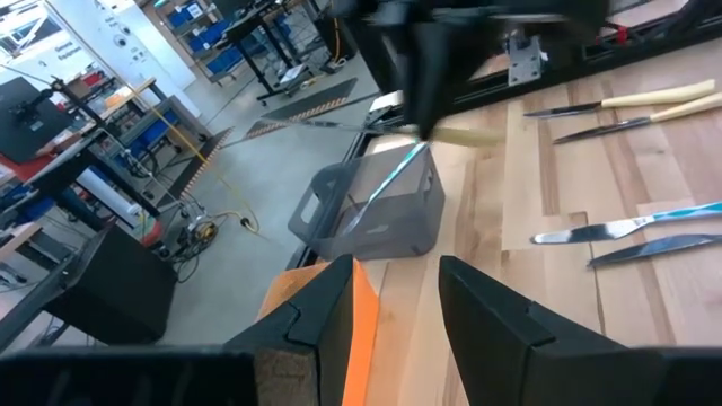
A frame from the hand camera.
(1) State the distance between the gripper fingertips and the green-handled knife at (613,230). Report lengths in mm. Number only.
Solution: 343
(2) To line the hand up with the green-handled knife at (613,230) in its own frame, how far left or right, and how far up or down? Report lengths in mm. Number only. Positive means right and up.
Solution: 235, -89
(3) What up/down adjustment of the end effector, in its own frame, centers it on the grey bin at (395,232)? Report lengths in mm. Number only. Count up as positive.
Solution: -128
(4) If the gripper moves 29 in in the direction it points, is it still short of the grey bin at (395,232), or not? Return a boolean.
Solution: False
